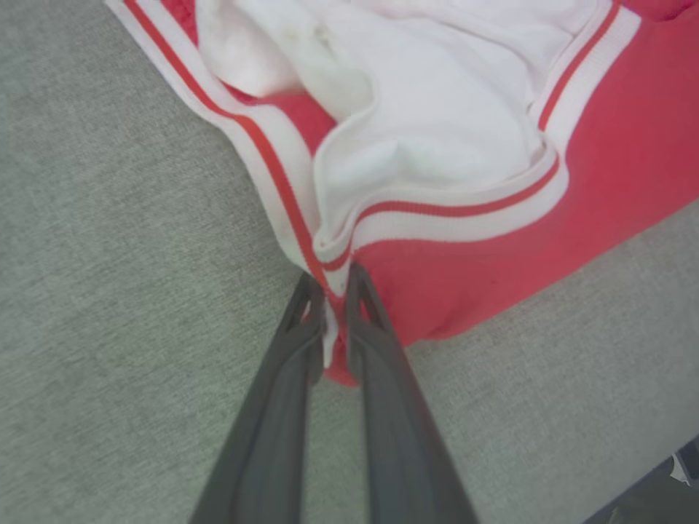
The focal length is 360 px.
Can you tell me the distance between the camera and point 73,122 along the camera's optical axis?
120mm

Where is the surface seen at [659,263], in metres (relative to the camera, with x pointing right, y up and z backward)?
(0.133, -0.001, -0.149)

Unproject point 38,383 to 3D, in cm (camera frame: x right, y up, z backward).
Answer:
(-10.5, -4.2, -11.8)

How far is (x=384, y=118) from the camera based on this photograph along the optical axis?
11.2 centimetres

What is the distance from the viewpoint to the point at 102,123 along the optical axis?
0.398 ft

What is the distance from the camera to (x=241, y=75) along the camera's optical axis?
11.6 centimetres

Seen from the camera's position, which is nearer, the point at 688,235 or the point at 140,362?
the point at 140,362

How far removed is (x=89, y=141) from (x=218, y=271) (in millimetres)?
64

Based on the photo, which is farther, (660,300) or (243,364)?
(660,300)

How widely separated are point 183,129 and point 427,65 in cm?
8.7

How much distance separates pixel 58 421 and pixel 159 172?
0.092 metres

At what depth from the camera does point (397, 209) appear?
0.379 feet

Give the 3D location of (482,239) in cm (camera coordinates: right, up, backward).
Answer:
(4.6, 0.8, -12.2)

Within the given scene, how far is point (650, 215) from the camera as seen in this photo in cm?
14.2

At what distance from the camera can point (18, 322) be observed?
11.8 centimetres

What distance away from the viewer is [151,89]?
0.123 metres

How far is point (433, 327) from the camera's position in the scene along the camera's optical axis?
0.130 metres

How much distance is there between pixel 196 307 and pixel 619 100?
0.582 ft

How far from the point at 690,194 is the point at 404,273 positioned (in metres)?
0.132

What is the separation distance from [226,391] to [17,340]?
2.86 inches
